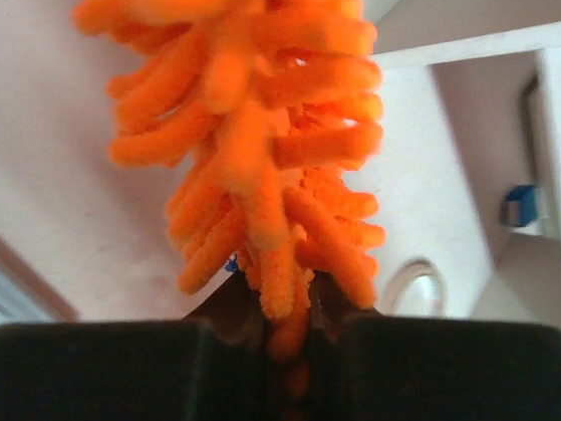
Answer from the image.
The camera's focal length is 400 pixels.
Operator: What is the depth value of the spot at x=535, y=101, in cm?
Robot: 45.6 cm.
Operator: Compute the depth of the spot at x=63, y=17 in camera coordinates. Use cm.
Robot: 15.5 cm.
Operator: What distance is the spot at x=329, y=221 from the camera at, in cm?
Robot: 9.1 cm.
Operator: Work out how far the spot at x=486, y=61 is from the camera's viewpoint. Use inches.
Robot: 14.6 in.
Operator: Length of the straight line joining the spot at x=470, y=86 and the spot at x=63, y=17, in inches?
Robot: 13.1 in.
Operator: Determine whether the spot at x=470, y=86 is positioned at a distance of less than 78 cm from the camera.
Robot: Yes.
